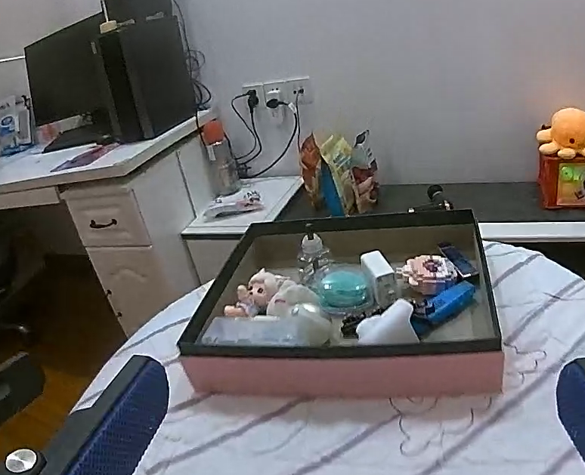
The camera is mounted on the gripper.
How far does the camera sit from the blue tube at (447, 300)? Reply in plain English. It's about 43.7 cm away.
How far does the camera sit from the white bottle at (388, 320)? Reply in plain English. It's about 38.0 cm away.
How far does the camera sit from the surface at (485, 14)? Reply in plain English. It's about 118.3 cm away.
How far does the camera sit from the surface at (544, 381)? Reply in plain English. It's about 33.6 cm away.
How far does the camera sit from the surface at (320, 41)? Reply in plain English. It's about 140.0 cm away.
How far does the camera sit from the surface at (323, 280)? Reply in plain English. It's about 49.2 cm away.
